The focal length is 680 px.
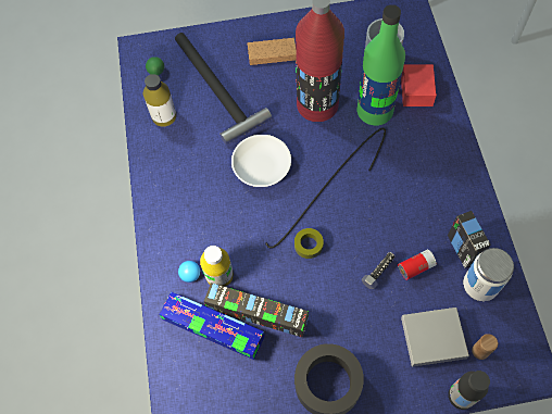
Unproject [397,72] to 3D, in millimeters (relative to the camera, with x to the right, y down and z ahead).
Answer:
(223, -248, 1251)

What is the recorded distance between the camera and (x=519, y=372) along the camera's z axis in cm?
118.3

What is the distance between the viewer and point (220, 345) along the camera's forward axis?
4.005 ft

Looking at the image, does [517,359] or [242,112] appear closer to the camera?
[517,359]

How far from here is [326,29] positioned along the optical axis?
3.873ft

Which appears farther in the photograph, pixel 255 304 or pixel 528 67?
pixel 528 67

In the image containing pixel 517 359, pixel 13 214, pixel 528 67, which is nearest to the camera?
pixel 517 359

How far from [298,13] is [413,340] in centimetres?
77.7

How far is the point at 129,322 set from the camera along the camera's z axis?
7.243 ft

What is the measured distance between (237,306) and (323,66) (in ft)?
1.51

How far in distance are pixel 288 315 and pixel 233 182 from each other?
312mm

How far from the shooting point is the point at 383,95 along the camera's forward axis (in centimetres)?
130.6

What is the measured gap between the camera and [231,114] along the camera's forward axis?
1.41 meters

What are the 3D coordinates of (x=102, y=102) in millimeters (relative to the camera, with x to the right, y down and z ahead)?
(-651, -392, 2572)

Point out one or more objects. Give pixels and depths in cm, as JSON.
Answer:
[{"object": "box", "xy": [272, 51], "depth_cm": 146.9}, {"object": "bottle", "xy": [216, 266], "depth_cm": 119.2}, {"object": "bowl", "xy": [261, 160], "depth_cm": 137.5}]

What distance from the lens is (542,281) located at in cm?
221.4

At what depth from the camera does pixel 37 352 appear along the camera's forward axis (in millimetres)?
2177

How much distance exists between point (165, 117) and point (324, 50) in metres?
0.38
